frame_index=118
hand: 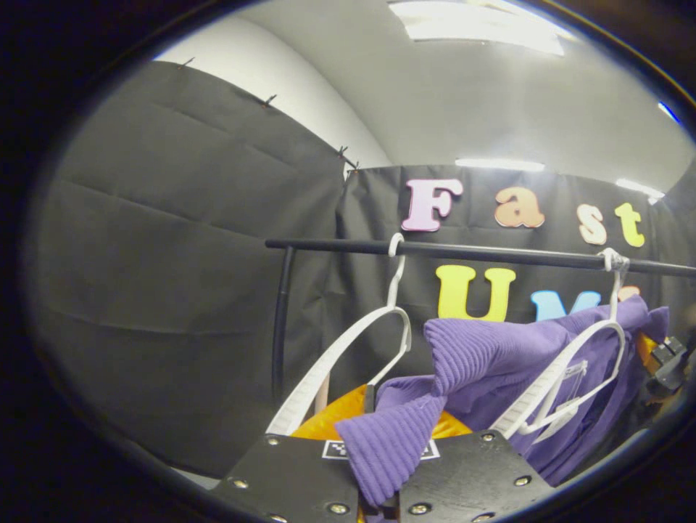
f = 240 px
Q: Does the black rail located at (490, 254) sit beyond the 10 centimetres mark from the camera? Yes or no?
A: yes
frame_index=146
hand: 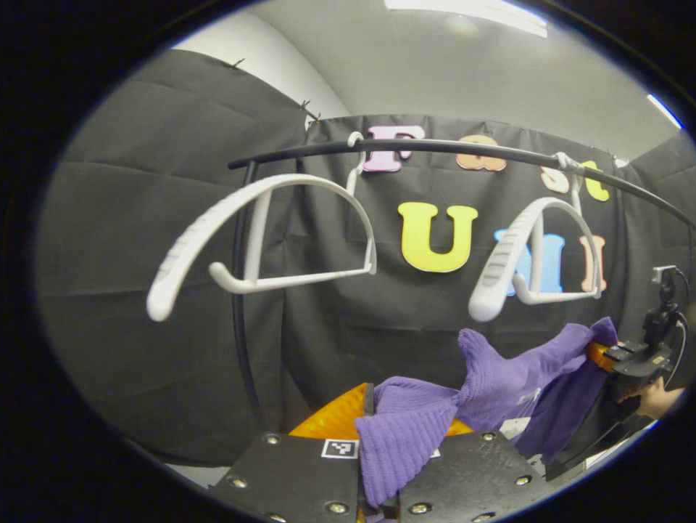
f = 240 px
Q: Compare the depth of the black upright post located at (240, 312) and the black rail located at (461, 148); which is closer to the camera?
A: black rail
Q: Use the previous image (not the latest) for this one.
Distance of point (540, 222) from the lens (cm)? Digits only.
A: 84.8
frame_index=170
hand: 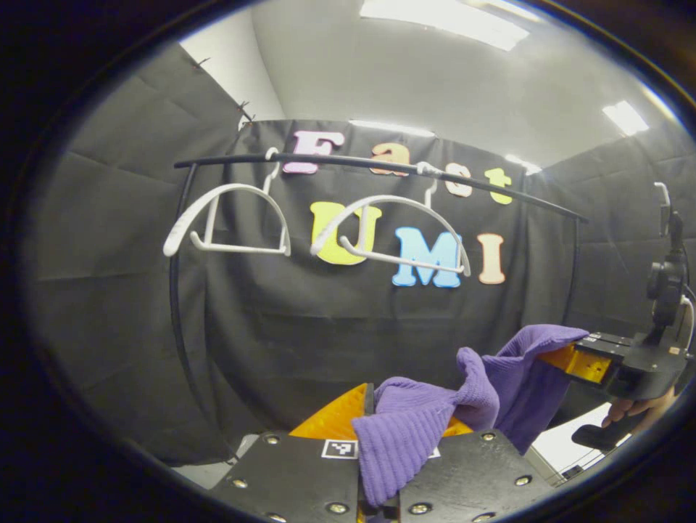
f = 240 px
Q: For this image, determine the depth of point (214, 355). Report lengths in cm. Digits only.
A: 107.2
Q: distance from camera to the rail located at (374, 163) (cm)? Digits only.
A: 39.9
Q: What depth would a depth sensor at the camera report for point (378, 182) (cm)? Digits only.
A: 122.3
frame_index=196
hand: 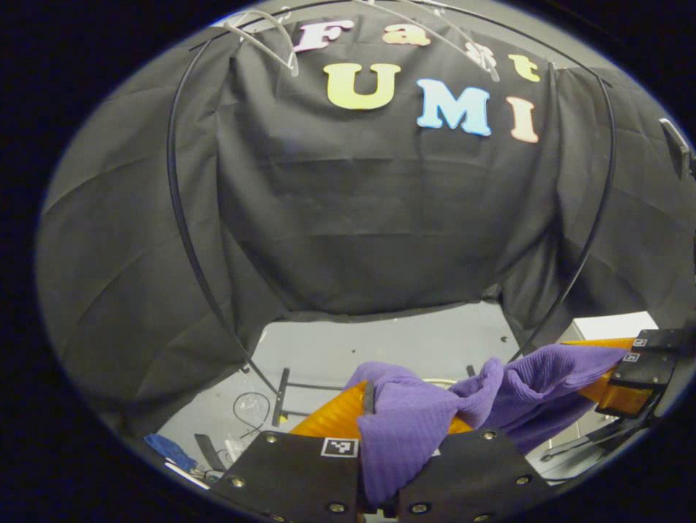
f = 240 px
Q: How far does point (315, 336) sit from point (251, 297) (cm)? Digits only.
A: 46.8
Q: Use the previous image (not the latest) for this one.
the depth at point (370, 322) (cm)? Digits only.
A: 108.4
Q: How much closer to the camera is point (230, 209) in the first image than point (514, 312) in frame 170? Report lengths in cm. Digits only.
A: 21.4
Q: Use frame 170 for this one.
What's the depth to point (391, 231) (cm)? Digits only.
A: 115.3
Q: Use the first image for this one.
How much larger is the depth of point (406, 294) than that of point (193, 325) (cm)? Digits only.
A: 39.0
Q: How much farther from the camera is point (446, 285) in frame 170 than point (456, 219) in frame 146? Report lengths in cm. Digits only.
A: 15.8
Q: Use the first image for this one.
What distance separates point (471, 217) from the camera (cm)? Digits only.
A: 105.4
